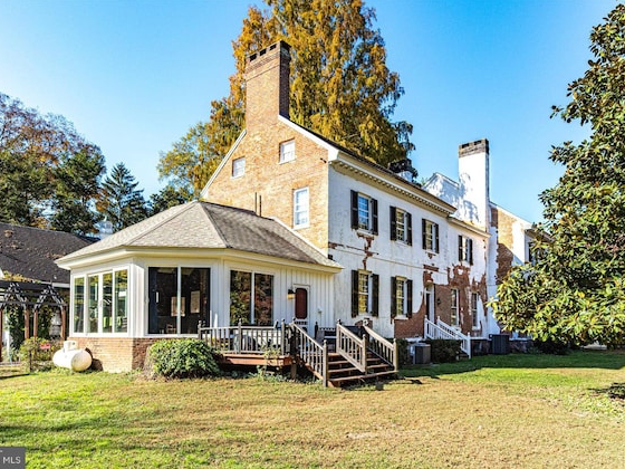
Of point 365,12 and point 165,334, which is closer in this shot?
point 165,334

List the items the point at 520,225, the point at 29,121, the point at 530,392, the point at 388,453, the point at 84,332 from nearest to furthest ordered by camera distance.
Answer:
the point at 388,453 → the point at 530,392 → the point at 84,332 → the point at 520,225 → the point at 29,121

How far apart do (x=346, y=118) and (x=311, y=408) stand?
2000 centimetres

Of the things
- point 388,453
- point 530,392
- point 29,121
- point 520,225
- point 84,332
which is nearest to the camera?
point 388,453

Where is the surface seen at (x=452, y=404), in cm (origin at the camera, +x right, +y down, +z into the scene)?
(260, 317, 941)

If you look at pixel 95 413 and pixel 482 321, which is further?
pixel 482 321

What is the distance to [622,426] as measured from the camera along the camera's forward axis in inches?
314

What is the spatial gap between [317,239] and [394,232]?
4.13 metres

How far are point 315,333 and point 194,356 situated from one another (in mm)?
4739

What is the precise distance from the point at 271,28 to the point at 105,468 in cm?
2598

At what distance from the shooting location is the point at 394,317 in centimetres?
1893

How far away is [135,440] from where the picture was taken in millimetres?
6431

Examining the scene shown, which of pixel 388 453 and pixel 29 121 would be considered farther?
pixel 29 121

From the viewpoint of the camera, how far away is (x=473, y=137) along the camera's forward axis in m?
26.0

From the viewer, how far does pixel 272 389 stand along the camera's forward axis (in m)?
10.5

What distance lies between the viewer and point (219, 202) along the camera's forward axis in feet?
66.1

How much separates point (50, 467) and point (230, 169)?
1537 cm

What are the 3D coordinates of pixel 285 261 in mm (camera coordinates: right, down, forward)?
(-771, 770, 14194)

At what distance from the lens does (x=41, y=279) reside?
2174 cm

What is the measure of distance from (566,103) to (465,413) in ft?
22.5

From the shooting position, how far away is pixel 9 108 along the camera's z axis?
3261 cm

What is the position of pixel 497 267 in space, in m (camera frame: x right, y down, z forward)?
(9.81, 1.75, 26.91)

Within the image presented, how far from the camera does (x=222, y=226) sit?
14334 millimetres
